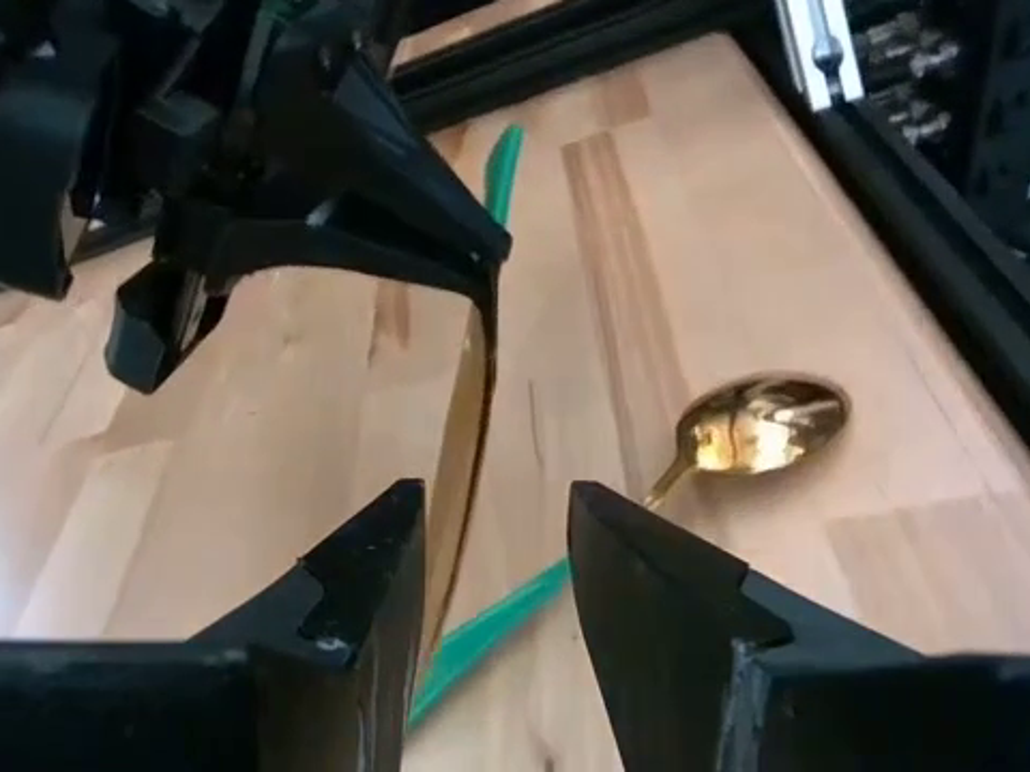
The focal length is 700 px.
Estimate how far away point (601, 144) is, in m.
0.329
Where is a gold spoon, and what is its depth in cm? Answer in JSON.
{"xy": [760, 421], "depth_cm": 18.9}
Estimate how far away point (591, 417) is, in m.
0.223
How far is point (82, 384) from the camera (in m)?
0.369
